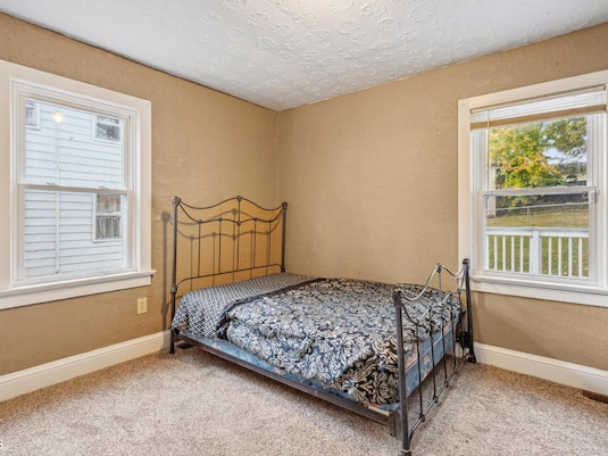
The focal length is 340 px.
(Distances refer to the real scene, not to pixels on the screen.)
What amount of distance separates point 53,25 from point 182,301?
6.69 feet

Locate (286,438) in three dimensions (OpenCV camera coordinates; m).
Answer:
(-0.09, 1.05, 1.72)

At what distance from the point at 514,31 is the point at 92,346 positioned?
358 cm

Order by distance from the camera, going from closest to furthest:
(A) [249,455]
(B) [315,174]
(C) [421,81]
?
1. (A) [249,455]
2. (C) [421,81]
3. (B) [315,174]

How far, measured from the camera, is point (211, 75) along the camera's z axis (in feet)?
9.40

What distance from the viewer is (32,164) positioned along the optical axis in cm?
221

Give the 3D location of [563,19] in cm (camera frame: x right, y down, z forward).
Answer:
(157, -126, 203)

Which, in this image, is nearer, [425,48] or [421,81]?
[425,48]

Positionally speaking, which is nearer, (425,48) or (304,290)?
(425,48)

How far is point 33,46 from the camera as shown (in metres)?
2.14

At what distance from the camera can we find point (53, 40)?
2.22 m

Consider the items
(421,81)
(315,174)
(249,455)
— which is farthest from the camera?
(315,174)

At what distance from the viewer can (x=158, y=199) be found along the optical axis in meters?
2.81

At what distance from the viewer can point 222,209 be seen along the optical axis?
331 cm

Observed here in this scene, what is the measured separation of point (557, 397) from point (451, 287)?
35.8 inches

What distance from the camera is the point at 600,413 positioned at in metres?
1.89

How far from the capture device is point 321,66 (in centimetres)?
266

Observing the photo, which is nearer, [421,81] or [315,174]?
[421,81]

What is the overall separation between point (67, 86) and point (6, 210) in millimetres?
895

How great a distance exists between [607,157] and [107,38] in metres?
3.32

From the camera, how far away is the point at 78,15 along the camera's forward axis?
202 centimetres

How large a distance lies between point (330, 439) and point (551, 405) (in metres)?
1.34

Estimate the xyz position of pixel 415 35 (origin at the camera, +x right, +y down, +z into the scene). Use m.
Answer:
(0.73, -1.26, 2.20)
